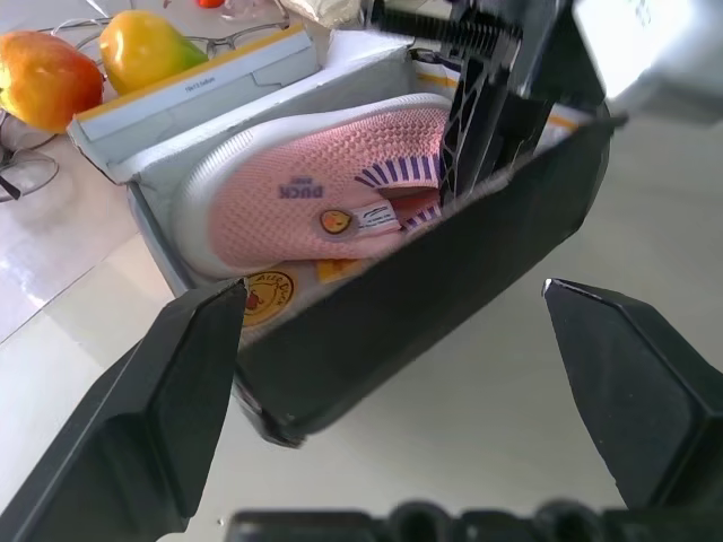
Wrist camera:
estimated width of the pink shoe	71 mm
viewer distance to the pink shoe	221 mm
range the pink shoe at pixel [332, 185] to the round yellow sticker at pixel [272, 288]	60 mm
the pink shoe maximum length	136 mm
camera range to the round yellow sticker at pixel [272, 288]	225 mm
